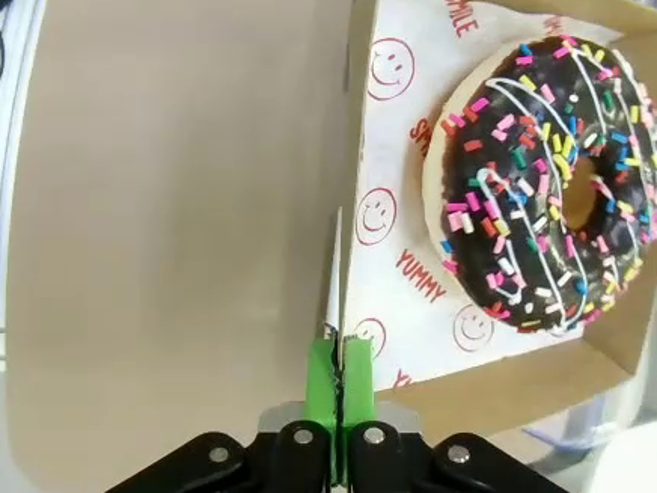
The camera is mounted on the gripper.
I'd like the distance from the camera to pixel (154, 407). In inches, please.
16.3 in
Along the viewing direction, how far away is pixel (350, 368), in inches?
5.3 in
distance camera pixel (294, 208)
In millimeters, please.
442 mm
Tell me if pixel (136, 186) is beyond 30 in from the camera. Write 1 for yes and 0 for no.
0
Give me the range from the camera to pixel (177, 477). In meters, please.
0.096 m
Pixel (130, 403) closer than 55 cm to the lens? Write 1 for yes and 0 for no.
1
